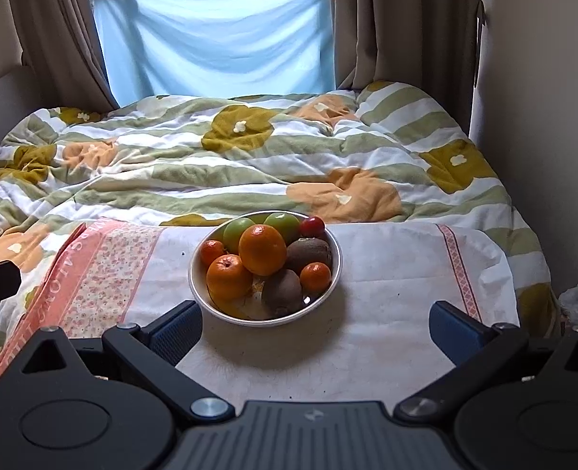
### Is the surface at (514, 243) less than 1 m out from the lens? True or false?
True

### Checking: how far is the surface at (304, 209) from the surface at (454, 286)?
0.465 m

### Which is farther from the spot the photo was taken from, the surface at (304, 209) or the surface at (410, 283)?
The surface at (304, 209)

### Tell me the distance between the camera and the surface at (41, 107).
1.388 m

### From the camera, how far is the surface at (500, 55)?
1.034 m

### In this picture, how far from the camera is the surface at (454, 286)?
0.438 m

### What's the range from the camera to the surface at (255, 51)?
1.492 m

